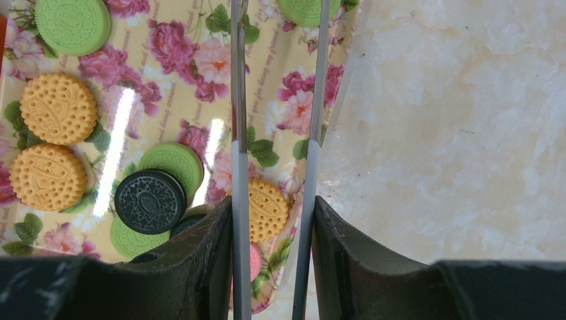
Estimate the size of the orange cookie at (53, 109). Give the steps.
Physical size ≈ 4.8 cm
Endpoints: (21, 109), (96, 109)
Size in pixels = 96 − 21 = 75 px
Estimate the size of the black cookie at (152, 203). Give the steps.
Physical size ≈ 4.6 cm
Endpoints: (126, 177), (174, 225)
Size in pixels = √((174 − 126)² + (225 − 177)²) = 68 px
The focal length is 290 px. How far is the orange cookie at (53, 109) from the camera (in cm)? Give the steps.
Distance from the camera = focal length × physical size / size in pixels = 290 × 4.8 / 75 = 18.6 cm
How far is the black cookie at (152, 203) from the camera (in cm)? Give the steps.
Distance from the camera = focal length × physical size / size in pixels = 290 × 4.6 / 68 = 19.6 cm
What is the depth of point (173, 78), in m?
0.201
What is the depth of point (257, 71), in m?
0.204
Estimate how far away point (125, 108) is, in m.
0.202
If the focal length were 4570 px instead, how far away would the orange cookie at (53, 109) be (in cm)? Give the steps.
Distance from the camera = focal length × physical size / size in pixels = 4570 × 4.8 / 75 = 292.5 cm
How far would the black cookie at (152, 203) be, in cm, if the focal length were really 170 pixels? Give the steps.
Distance from the camera = focal length × physical size / size in pixels = 170 × 4.6 / 68 = 11.5 cm
